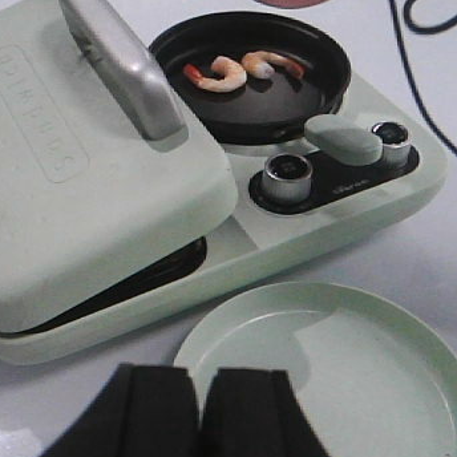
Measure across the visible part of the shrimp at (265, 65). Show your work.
Actual span ≈ 5.1 cm
Edge pixels: (242, 65), (302, 65)
Span in the image = 302 − 242 = 60 px
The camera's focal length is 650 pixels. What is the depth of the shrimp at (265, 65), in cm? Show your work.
Depth = focal length × actual span / span in the image = 650 × 5.1 / 60 = 55.2 cm
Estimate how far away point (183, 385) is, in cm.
10.6
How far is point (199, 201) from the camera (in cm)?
35.9
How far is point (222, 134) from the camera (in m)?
0.479
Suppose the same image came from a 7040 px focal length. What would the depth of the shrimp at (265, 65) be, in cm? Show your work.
Depth = focal length × actual span / span in the image = 7040 × 5.1 / 60 = 598.4 cm
